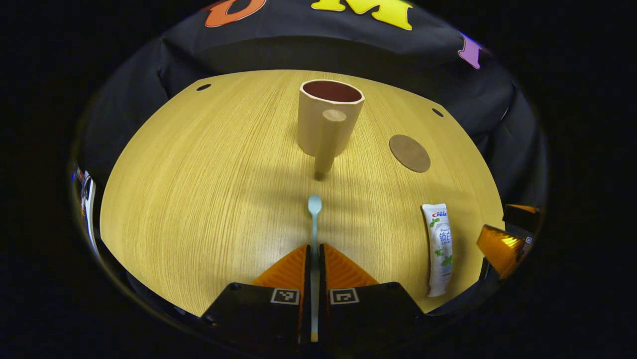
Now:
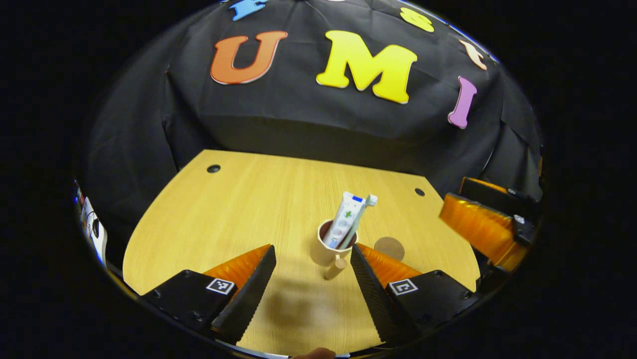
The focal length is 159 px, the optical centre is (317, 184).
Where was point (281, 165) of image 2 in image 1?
[277, 77]
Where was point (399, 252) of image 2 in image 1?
[422, 157]
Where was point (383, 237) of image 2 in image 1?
[399, 134]
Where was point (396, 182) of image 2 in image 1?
[410, 97]
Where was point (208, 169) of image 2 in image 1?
[198, 89]
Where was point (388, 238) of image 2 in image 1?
[406, 137]
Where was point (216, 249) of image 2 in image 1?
[187, 149]
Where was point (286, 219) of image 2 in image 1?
[275, 110]
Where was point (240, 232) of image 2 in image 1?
[217, 127]
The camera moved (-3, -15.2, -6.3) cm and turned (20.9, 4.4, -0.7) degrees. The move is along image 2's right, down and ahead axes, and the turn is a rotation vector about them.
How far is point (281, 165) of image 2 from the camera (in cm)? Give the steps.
In image 1: (277, 77)
Lens distortion: too large to triangulate
Depth ≈ 56.2 cm
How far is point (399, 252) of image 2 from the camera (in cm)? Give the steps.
In image 1: (422, 157)
Lens distortion: too large to triangulate
Depth ≈ 32.3 cm
